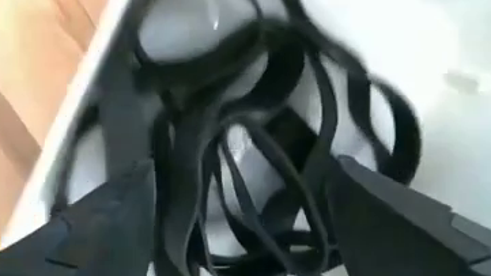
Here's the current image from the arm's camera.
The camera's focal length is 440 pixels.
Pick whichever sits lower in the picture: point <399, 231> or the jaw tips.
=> Point <399, 231>
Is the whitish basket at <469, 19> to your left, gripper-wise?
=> No
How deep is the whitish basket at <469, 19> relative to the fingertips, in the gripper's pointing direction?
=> 0.085 metres
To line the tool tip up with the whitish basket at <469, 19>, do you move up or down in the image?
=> Up
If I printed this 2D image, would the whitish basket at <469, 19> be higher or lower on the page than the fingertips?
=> Higher
